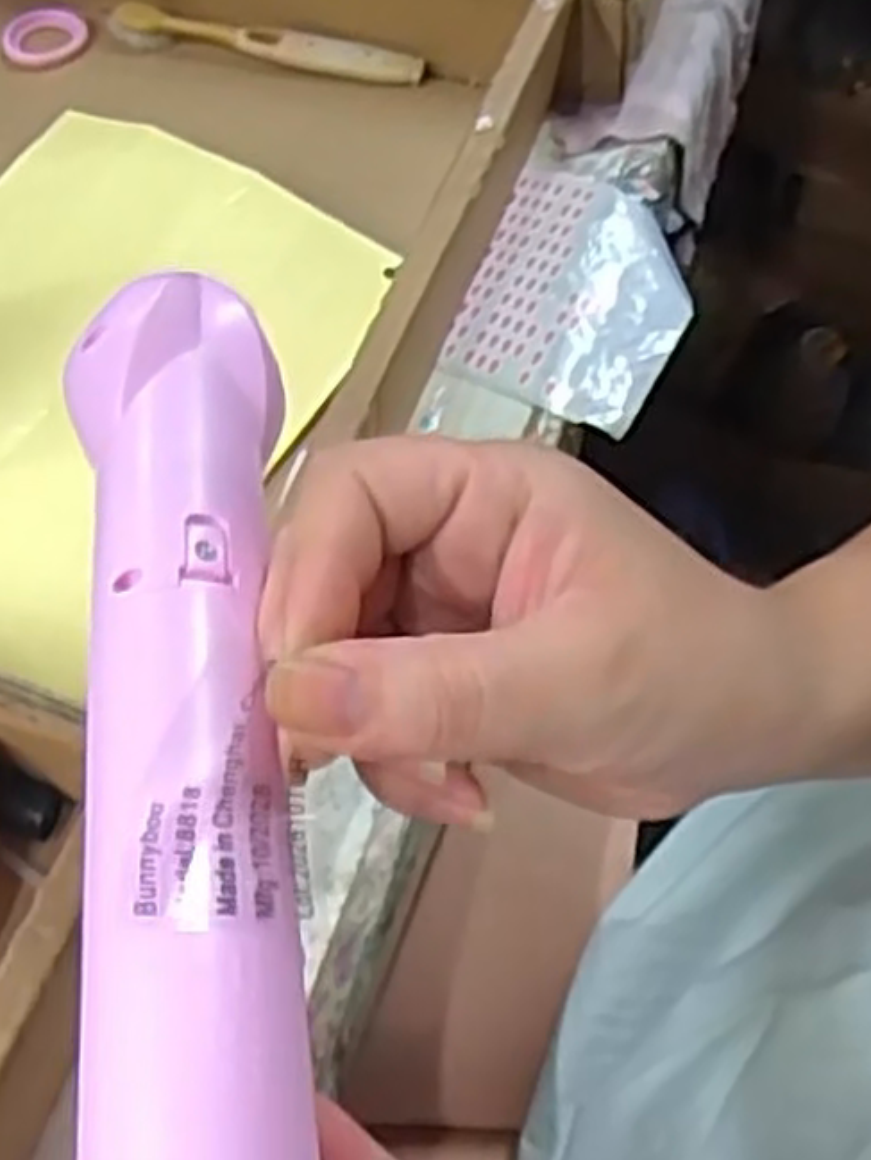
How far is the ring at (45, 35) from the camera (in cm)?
55.7
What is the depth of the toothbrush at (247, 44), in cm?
54.1
